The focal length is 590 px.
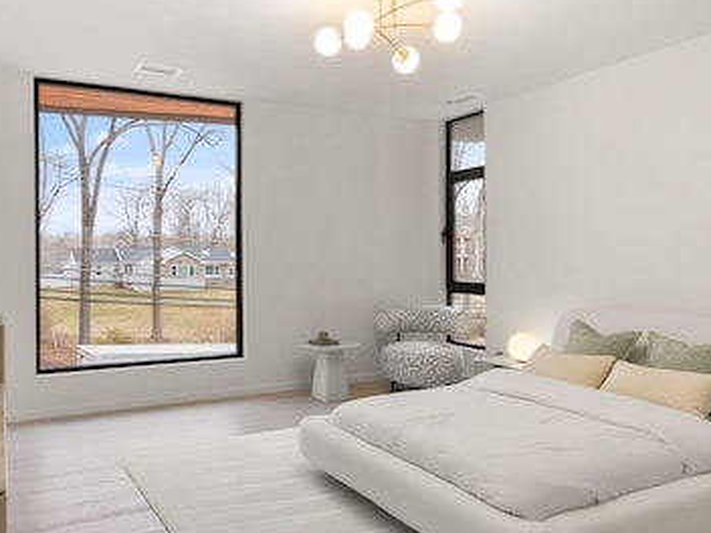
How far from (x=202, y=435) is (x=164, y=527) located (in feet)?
4.75

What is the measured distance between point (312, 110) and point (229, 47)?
6.16 ft

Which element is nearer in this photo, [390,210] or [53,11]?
[53,11]

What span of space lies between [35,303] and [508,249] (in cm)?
407

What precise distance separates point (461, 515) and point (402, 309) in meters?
3.64

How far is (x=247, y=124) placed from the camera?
549cm

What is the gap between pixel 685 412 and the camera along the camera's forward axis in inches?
124

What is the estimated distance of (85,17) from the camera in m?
3.45

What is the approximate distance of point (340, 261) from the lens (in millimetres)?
6033

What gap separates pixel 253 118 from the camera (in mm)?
5518

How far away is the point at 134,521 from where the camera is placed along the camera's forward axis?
2.84 metres

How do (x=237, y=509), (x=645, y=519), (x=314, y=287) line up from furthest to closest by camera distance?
(x=314, y=287) → (x=237, y=509) → (x=645, y=519)

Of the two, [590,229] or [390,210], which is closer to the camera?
[590,229]

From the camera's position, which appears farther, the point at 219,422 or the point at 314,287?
the point at 314,287

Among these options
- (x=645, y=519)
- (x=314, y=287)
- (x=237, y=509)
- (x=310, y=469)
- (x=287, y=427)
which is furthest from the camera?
(x=314, y=287)

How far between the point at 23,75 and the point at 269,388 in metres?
3.42

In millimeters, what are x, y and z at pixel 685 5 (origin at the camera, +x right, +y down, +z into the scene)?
(1867, -1494, 3536)

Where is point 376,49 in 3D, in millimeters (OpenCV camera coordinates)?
(135, -1528, 4188)

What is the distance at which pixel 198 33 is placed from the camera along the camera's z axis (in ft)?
12.3

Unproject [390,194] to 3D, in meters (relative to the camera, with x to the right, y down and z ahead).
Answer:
(0.35, -0.76, 6.32)

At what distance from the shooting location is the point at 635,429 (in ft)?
9.55

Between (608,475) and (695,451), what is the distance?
0.56 m

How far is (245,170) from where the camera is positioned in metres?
5.49
